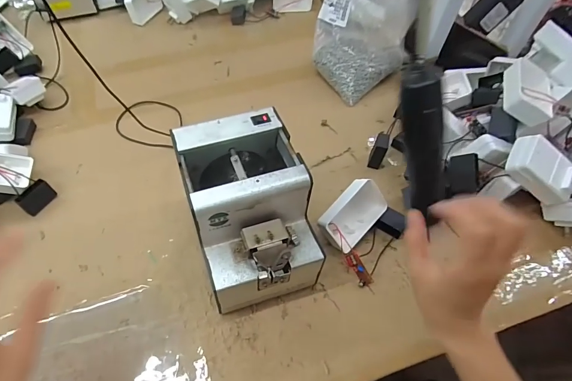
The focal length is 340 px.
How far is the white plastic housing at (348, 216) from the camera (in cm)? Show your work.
Opposite edges: (378, 187), (329, 241)
Physical size ≈ 9.5 cm
Apparent size = √((378 − 329)² + (241 − 187)²) = 73 px
Distance from the camera = focal length × physical size / apparent size = 340 × 9.5 / 73 = 44.2 cm
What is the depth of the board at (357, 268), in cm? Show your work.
Opposite edges: (349, 252), (368, 286)
Physical size ≈ 4.8 cm
Apparent size = √((368 − 349)² + (286 − 252)²) = 39 px
Distance from the camera = focal length × physical size / apparent size = 340 × 4.8 / 39 = 41.8 cm
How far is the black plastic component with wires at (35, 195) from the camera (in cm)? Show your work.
Opposite edges: (22, 210), (50, 185)
Physical size ≈ 5.4 cm
Apparent size = √((50 − 22)² + (210 − 185)²) = 38 px
Distance from the camera = focal length × physical size / apparent size = 340 × 5.4 / 38 = 48.3 cm
